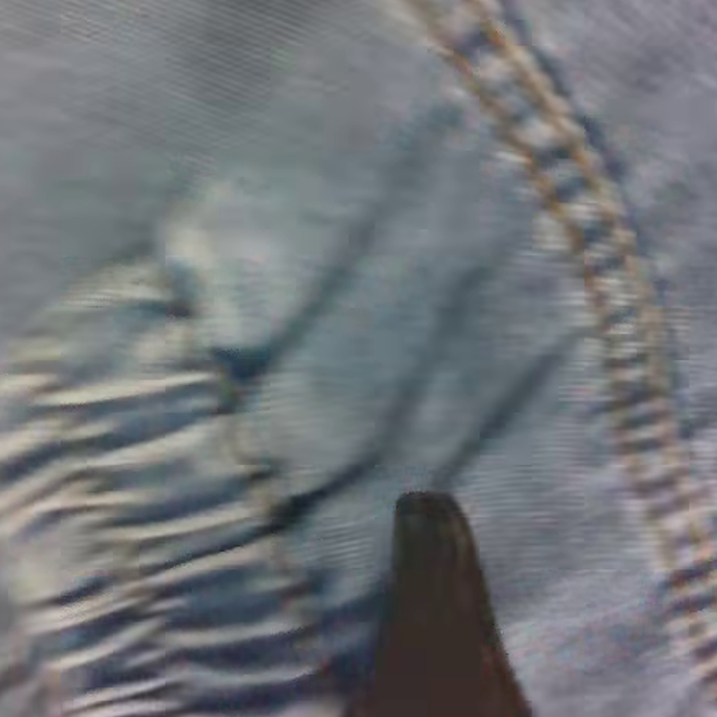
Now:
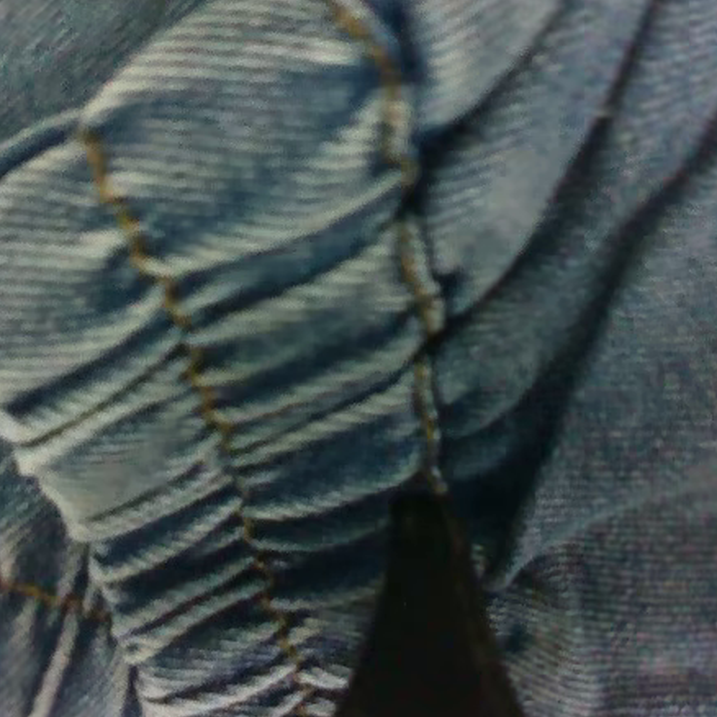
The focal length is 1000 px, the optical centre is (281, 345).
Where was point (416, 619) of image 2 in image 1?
on the gripper
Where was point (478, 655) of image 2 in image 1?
on the gripper
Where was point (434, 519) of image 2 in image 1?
on the gripper
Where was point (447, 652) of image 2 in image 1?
on the gripper
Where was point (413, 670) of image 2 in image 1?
on the gripper
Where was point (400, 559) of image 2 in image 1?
on the gripper
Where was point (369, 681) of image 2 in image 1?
on the gripper
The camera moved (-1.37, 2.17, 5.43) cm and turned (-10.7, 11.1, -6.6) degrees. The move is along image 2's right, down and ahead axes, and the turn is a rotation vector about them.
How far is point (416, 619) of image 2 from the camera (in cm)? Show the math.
Match in image 1: it moves with the camera, so can't triangulate
Estimated depth ≈ 9.6 cm
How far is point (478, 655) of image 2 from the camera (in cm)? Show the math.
Match in image 1: it moves with the camera, so can't triangulate
Estimated depth ≈ 9.0 cm
